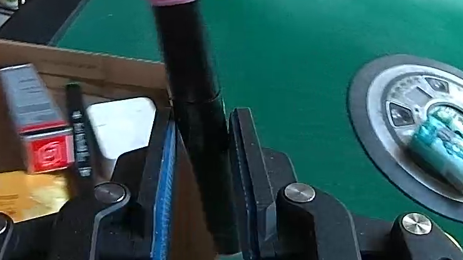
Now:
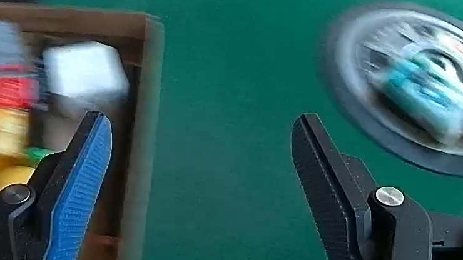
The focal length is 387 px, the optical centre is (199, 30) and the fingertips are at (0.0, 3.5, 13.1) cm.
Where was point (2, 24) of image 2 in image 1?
[28, 69]
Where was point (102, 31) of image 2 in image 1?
[138, 82]
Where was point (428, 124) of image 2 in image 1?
[454, 178]
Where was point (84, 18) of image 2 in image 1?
[118, 66]
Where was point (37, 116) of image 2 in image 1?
[78, 183]
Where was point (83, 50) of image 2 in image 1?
[125, 107]
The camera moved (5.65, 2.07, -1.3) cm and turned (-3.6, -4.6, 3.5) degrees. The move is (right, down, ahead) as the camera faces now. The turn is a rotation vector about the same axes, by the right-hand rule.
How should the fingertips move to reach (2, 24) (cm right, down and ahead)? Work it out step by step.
Match in image 1: (28, 69)
Lens distortion: too large to triangulate
Depth ≈ 28.5 cm
Right of the camera ≈ -16.0 cm
Down from the camera ≈ -0.5 cm
From the fingertips = (right, down, depth) − fingertips = (-16.0, -0.5, 28.5) − (0.0, 3.5, 13.1) = (-16.0, -4.0, 15.4) cm
Between the fingers? no
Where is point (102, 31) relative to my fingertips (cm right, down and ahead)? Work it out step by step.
Match in image 1: (138, 82)
Lens distortion: small
With the camera's turn undone = (138, 82) rotated by (3.6, 4.6, -3.5) degrees = (172, 60)
Parallax in x = 172 − 102 = 70 px
Pixels from centre = 172 − 199 = -27 px
Depth = (focal length × move right − pixels from centre × move ahead) / parallax = (387 × 5.65 − (-27) × (-1.3)) / 70 = (2186.55 − 35.1) / 70 = 2151.45 / 70 = 30.7 cm
Right of the camera ≈ -7.9 cm
Down from the camera ≈ 0.1 cm
From the fingertips = (right, down, depth) − fingertips = (-7.9, 0.1, 30.7) − (0.0, 3.5, 13.1) = (-7.9, -3.4, 17.6) cm
Between the fingers? no
